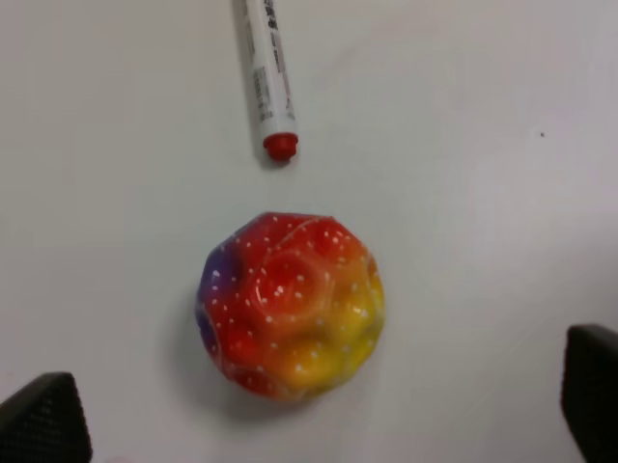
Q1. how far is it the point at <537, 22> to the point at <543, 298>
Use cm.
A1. 13.2 cm

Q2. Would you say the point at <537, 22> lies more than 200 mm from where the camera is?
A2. yes

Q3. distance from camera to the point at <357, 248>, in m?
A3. 0.192 m

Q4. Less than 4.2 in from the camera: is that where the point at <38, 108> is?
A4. no

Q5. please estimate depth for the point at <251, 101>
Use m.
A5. 0.263 m

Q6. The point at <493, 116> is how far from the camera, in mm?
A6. 261 mm

